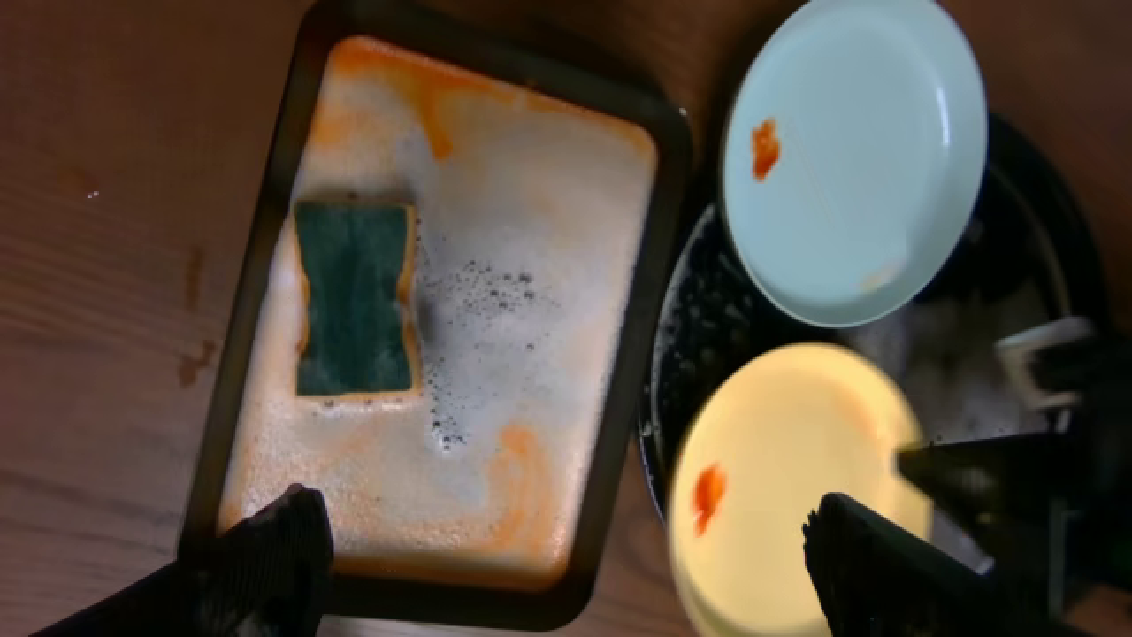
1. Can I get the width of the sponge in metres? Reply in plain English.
My estimate is 0.045m.
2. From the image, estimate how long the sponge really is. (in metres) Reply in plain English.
Looks like 0.088m.
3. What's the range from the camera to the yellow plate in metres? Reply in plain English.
Its depth is about 0.353m.
